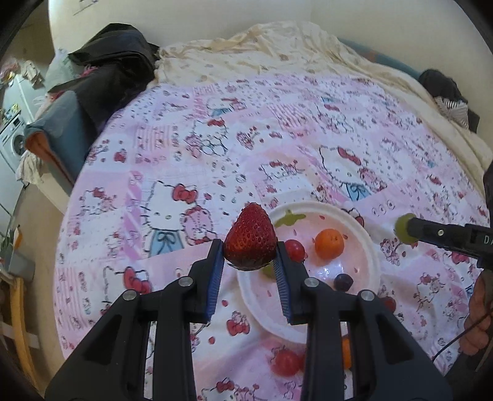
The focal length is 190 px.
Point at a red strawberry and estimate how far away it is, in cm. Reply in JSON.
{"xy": [250, 239], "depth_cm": 10.6}
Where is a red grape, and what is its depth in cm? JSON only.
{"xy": [294, 249], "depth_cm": 23.1}
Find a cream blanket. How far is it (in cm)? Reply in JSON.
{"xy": [277, 52], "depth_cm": 88.1}
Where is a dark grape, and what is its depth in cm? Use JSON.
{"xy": [344, 281], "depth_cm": 20.7}
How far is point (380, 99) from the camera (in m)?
0.55
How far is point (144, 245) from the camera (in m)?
0.23
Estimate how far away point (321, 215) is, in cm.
27.1
